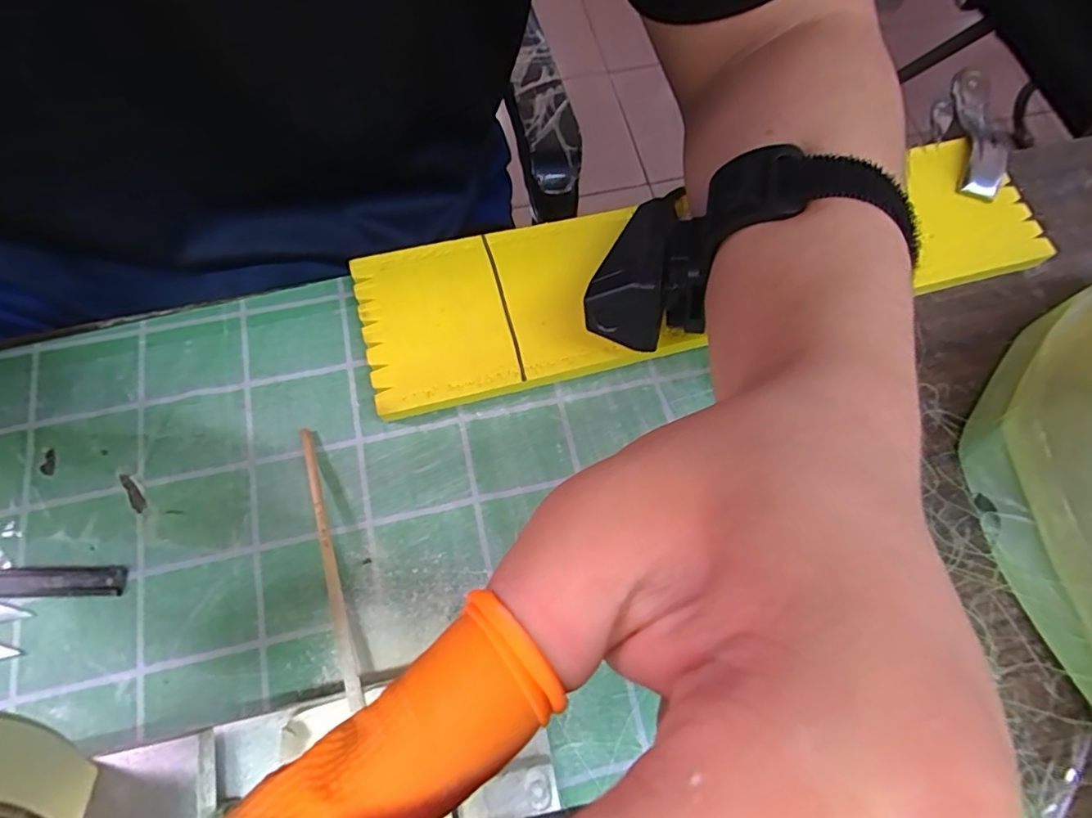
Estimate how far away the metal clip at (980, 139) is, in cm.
32.6
